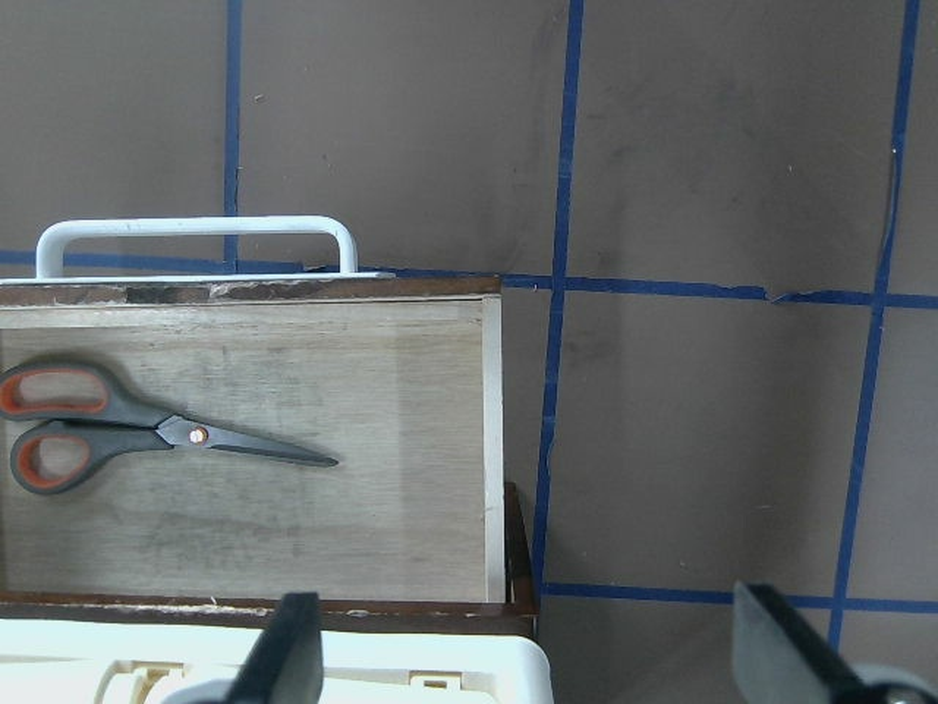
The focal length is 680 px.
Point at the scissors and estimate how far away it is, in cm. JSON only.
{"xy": [98, 421], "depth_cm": 38.9}
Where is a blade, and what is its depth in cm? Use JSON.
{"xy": [181, 431], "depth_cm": 39.2}
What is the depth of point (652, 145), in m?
0.488
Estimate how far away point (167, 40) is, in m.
0.485
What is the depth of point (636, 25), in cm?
47.7
